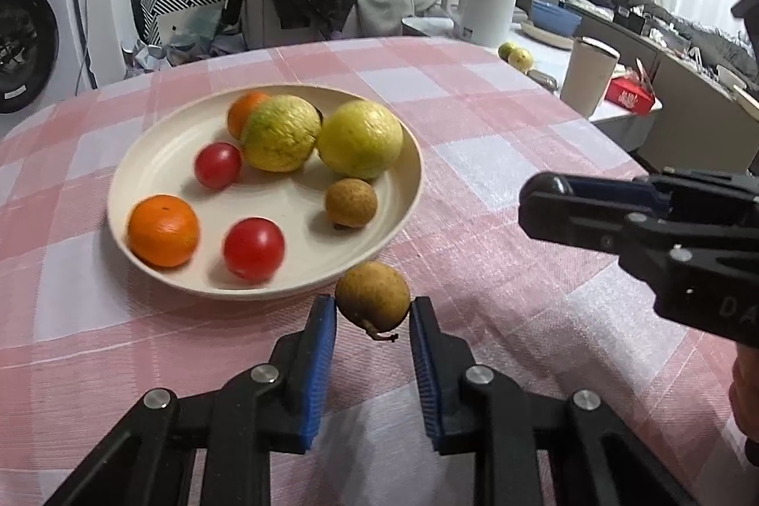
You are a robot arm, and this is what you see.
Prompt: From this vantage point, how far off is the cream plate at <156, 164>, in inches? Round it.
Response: Its depth is about 10 in.

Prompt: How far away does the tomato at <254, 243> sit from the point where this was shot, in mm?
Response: 188 mm, roughly.

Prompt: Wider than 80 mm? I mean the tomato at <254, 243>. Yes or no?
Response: No

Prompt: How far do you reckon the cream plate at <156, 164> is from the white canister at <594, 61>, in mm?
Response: About 750 mm apart.

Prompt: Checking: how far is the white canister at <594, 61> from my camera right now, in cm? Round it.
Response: 58 cm from the camera.

